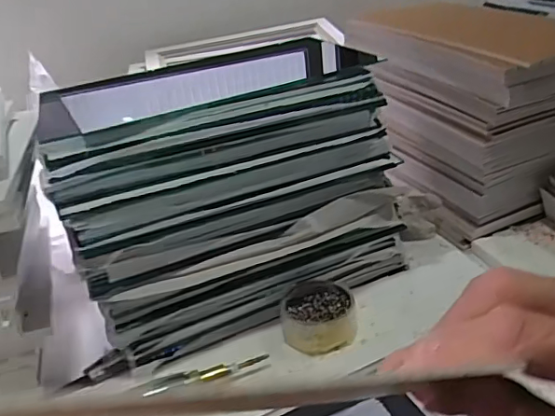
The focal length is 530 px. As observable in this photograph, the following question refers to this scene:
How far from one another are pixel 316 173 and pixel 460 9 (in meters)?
0.647

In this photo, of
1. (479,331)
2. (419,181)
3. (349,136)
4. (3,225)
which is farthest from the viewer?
(419,181)

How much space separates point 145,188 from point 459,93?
425 mm

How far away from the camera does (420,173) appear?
84.7 cm

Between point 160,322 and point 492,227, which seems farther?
point 492,227

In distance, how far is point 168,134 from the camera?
0.547m

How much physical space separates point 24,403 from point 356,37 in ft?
2.213

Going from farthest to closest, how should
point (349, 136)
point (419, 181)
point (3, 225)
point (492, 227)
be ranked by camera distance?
point (419, 181) → point (492, 227) → point (349, 136) → point (3, 225)

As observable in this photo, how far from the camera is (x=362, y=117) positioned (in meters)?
0.610

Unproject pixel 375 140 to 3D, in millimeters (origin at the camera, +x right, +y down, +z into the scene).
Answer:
(115, -79, 621)

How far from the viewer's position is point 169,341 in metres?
0.596

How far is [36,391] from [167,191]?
249 mm

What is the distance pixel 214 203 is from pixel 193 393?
196 mm

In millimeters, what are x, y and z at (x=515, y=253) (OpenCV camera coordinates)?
(321, 61, 707)

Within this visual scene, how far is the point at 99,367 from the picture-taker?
63.2 centimetres

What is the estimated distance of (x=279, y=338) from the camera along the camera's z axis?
2.008 ft

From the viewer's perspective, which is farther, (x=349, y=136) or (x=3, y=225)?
(x=349, y=136)

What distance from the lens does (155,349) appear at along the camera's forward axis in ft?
1.945

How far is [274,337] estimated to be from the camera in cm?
61.4

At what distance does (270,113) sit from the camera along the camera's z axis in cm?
58.7

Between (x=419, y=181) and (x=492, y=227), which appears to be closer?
(x=492, y=227)

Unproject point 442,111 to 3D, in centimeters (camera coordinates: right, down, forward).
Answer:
(23.1, -13.5, 73.8)

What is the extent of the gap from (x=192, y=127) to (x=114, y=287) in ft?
0.591
